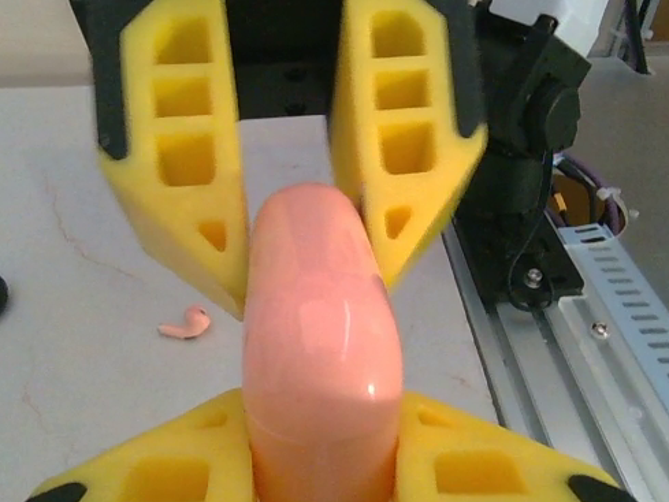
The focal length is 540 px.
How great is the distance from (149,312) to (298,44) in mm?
254

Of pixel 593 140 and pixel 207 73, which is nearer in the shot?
pixel 207 73

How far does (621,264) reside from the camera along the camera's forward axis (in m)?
0.387

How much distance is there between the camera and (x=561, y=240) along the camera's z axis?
40.8 cm

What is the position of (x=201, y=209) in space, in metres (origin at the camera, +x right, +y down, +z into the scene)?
(-0.024, -0.007, 0.097)

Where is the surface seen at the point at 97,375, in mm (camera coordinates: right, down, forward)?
(-139, 73, 314)

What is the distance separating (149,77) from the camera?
0.099m

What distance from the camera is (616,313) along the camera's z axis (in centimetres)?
35.3

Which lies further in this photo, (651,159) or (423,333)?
(651,159)

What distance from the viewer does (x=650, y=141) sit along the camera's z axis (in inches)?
20.31

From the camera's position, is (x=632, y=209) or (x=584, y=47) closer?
(x=584, y=47)

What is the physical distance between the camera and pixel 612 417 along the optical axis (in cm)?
29.8

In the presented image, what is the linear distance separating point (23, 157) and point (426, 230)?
0.495 meters

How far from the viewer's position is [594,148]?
50.8cm

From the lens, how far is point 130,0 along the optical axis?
0.102 metres

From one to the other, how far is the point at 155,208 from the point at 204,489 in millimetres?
49

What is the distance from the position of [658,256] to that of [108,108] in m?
0.409
